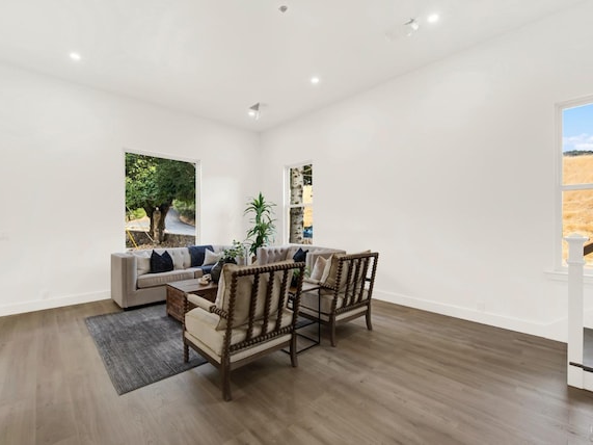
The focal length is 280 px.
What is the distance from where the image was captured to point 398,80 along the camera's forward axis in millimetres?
4344

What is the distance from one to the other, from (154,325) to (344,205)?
3505 mm

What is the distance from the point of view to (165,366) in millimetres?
2496

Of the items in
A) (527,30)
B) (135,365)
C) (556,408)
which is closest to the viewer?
(556,408)

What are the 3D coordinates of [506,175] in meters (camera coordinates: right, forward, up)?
(2.50, 3.36, 0.56)

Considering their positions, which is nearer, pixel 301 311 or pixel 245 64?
pixel 301 311

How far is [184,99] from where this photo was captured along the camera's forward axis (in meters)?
5.02

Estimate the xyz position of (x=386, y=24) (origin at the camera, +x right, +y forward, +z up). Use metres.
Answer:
(1.01, 3.14, 2.21)

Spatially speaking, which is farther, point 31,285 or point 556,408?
point 31,285

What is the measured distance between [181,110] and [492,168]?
538cm

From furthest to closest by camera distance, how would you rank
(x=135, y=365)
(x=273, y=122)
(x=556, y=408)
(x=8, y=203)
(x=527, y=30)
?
(x=273, y=122) > (x=8, y=203) > (x=527, y=30) > (x=135, y=365) > (x=556, y=408)

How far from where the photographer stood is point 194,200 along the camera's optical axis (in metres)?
5.99

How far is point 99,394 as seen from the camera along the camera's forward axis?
2099mm

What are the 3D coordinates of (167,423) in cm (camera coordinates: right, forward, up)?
(-83, 180, -130)

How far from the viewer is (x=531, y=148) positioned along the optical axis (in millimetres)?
3190

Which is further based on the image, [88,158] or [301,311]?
[88,158]

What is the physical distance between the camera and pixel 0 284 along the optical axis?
3808 millimetres

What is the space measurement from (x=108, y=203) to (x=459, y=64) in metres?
5.73

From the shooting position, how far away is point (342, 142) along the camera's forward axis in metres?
5.13

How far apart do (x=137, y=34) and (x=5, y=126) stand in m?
2.43

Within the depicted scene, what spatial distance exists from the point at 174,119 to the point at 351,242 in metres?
4.18

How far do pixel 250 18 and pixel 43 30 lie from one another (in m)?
2.41

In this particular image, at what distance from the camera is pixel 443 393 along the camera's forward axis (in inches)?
83.9
